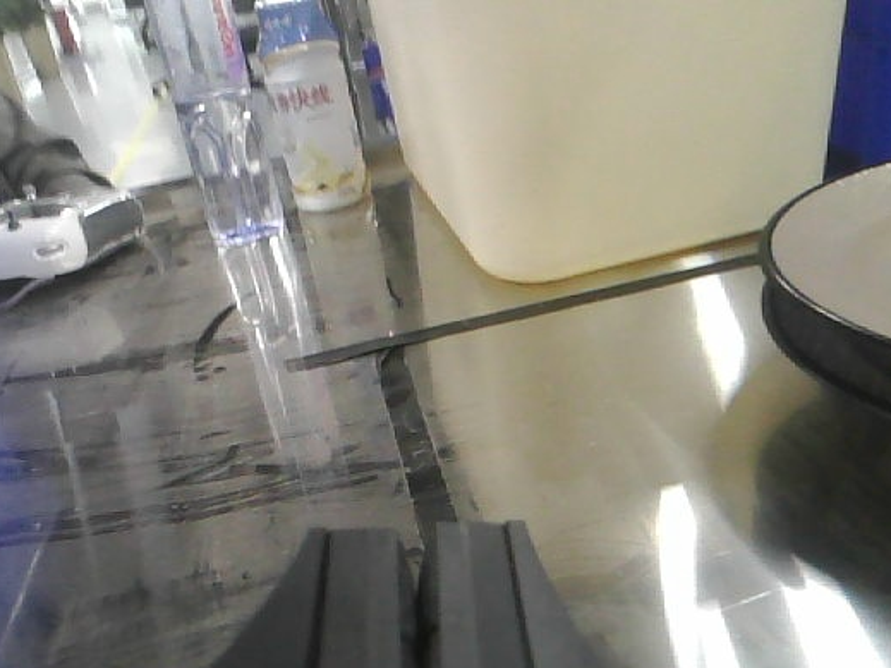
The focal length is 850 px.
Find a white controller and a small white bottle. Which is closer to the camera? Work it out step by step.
White controller: pixel (23, 232), depth ≈ 60.8 cm
Small white bottle: pixel (309, 121), depth ≈ 67.1 cm
Compare the depths: 60.8 < 67.1
Answer: white controller
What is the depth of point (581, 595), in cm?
29.0
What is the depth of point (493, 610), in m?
0.090
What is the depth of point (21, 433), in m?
0.458
